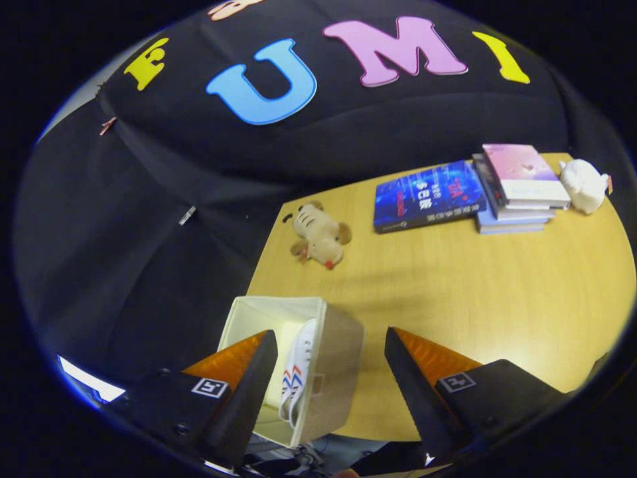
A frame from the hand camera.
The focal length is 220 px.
- Range to the spot at column 442, row 232?
1: 16.5 inches 2: 35.6 inches
- 1
- Let me know the depth of the spot at column 417, row 190.
1: 18.7 inches 2: 10.3 inches
- 1
- depth of the spot at column 326, row 151 relative to the storage box at pixel column 335, row 344, how much more
1: 7.2 inches 2: 15.8 inches 3: 34.7 inches
- 2
- I'm trying to figure out how much farther back the spot at column 207, row 250 is than the spot at column 449, row 233. Any idea?
1: 32.4 inches 2: 12.8 inches 3: 51.5 inches 4: 20.4 inches
- 4
- What's the depth of the spot at column 257, row 200 in this frame?
1: 36.8 inches 2: 18.1 inches 3: 74.6 inches 4: 8.9 inches
- 1
- How far away from the viewer does the spot at column 363, row 149 sit?
1: 14.6 inches 2: 5.2 inches 3: 8.7 inches 4: 24.5 inches
- 4
- Measure how far the spot at column 207, row 250 and the storage box at pixel column 335, row 344 are from each other.
1: 7.7 inches 2: 34.1 inches 3: 16.2 inches
- 2
